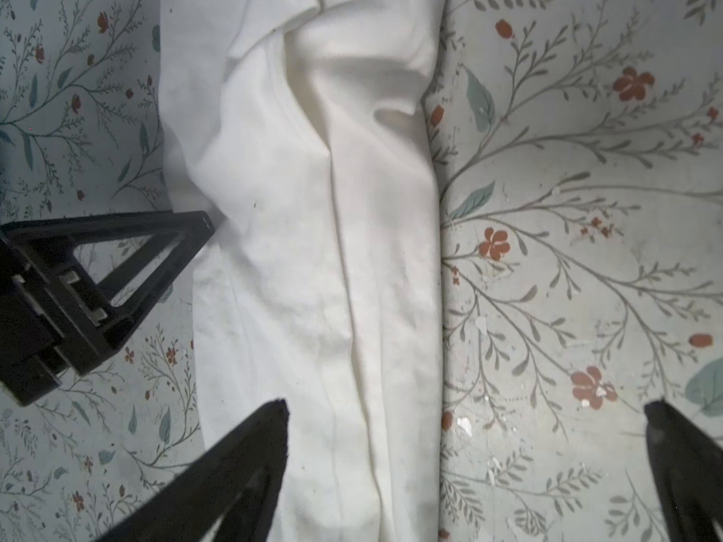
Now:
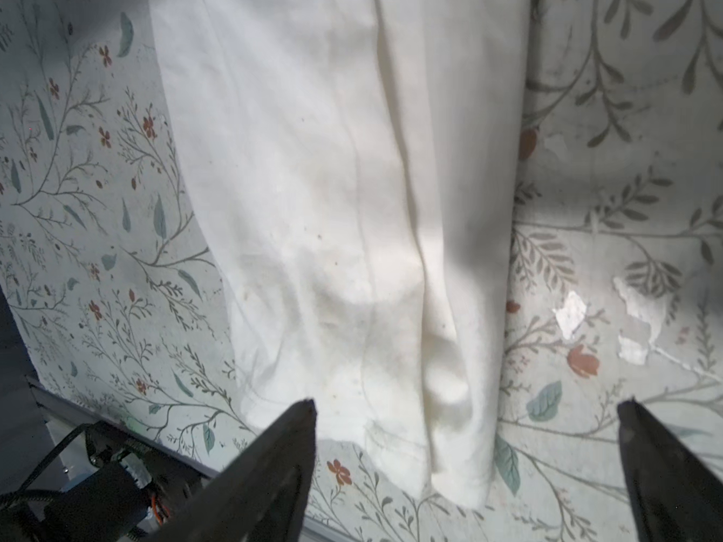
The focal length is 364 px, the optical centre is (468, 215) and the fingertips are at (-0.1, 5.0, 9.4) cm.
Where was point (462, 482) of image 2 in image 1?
out of view
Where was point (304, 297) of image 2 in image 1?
[287, 519]
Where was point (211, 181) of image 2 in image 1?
[220, 416]
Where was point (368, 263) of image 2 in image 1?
[338, 495]
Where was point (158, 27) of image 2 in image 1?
[197, 302]
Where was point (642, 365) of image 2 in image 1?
out of view
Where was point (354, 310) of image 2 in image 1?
[326, 533]
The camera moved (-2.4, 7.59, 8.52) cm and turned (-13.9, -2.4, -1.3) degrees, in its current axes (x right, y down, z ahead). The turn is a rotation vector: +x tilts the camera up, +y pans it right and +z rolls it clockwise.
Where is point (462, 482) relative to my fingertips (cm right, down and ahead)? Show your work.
Match in image 1: out of view, so can't triangulate
Estimated depth ≈ 16.4 cm
Right of the camera ≈ -0.2 cm
Down from the camera ≈ 11.3 cm
From the fingertips = (right, down, depth) - fingertips = (-0.2, 11.3, 16.4) - (-0.1, 5.0, 9.4) = (-0.1, 6.3, 7.0) cm
Between the fingers? no
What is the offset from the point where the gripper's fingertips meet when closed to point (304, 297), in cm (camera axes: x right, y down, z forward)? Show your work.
Match in image 1: (287, 519)
Lens distortion: small, but non-square pixels can throw off triangulation
Estimated depth ≈ 17.8 cm
Right of the camera ≈ -8.0 cm
Down from the camera ≈ 3.8 cm
From the fingertips = (right, down, depth) - fingertips = (-8.0, 3.8, 17.8) - (-0.1, 5.0, 9.4) = (-7.9, -1.2, 8.4) cm
Between the fingers? no
